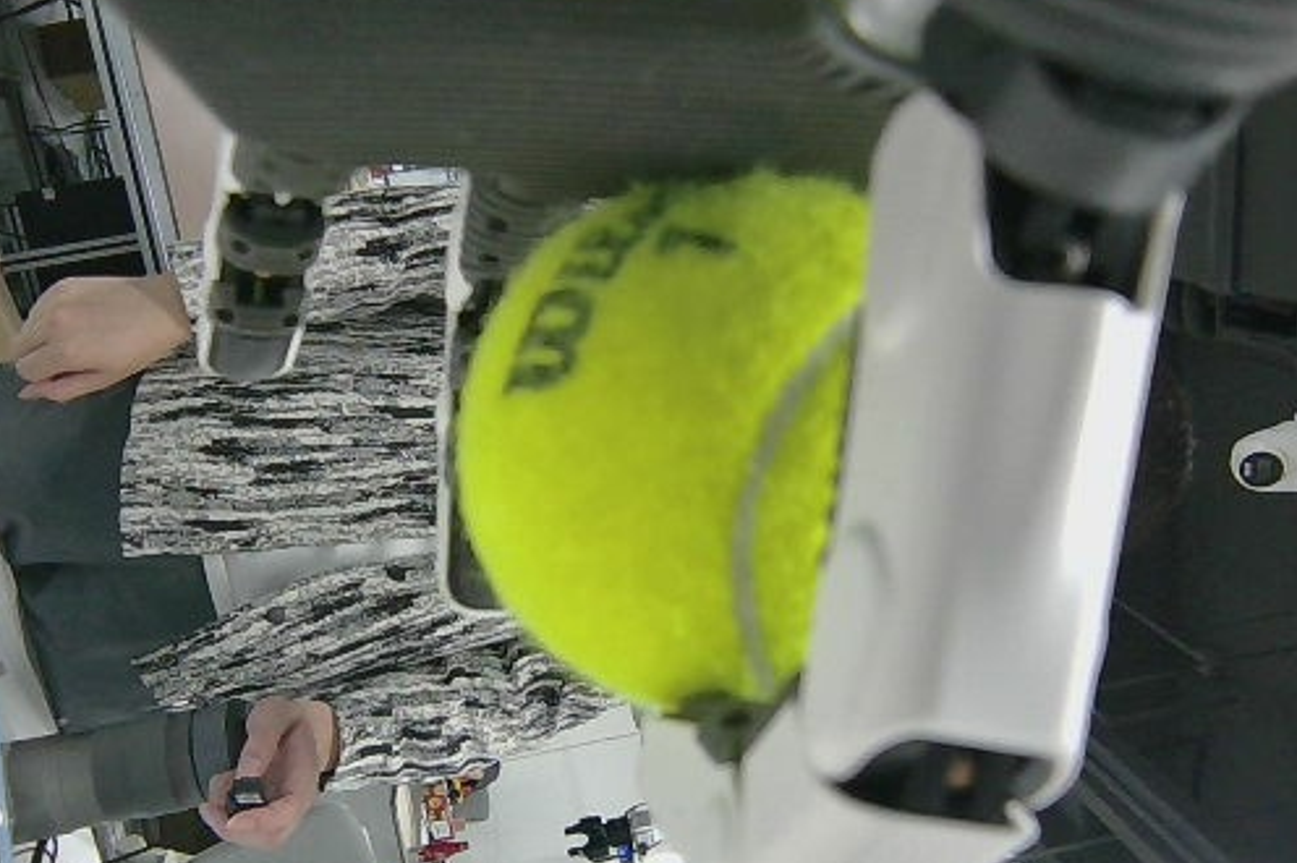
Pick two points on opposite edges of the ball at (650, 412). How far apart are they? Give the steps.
True size ≈ 4.8 cm
Edge pixels: (614, 694), (680, 183)
Apparent size = √((680 - 614)² + (694 - 183)²) = 515 px
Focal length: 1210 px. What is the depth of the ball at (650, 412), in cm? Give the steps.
Distance from the camera = focal length × true size / apparent size = 1210 × 4.8 / 515 = 11.3 cm
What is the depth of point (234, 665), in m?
1.015
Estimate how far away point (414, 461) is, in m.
1.070
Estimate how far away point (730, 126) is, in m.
0.096
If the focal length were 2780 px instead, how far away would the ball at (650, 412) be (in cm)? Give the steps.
Distance from the camera = focal length × true size / apparent size = 2780 × 4.8 / 515 = 25.9 cm
